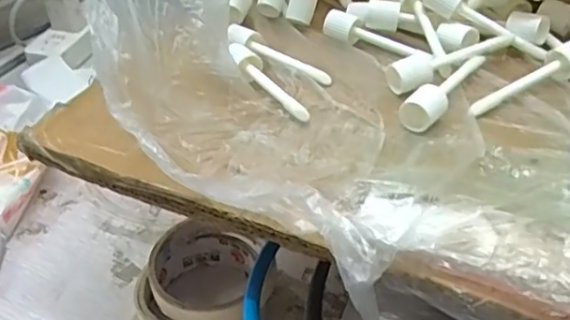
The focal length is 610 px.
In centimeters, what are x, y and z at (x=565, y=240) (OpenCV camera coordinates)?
(10.4, 3.0, 22.5)

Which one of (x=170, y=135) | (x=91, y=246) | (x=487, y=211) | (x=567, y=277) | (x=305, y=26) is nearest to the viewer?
(x=567, y=277)

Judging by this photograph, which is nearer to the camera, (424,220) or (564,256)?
(564,256)

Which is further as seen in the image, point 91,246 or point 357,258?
point 91,246

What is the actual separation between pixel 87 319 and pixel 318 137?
8.67 inches

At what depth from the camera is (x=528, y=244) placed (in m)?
0.225

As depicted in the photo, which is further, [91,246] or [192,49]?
[91,246]

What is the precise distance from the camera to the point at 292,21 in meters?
0.423

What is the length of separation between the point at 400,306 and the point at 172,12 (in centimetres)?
19.3

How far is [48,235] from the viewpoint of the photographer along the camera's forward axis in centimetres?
49.1

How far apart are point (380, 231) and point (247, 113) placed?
12.9 cm

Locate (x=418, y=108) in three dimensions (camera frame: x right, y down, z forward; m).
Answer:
(0.068, -0.027, 0.309)

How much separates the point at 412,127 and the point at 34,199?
1.164 ft

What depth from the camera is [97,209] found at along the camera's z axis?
50.7 centimetres

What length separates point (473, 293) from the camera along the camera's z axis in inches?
8.85

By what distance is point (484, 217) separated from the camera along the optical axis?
240mm

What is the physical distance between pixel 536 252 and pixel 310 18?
25.4 cm

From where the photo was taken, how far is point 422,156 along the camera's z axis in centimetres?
29.7

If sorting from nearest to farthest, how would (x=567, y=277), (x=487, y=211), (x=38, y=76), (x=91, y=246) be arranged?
(x=567, y=277)
(x=487, y=211)
(x=91, y=246)
(x=38, y=76)

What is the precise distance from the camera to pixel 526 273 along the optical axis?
0.216 meters

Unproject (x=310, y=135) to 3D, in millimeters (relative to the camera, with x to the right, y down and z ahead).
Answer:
(14, -13, 320)

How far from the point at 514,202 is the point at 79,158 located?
218mm

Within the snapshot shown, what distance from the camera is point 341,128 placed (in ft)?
1.054
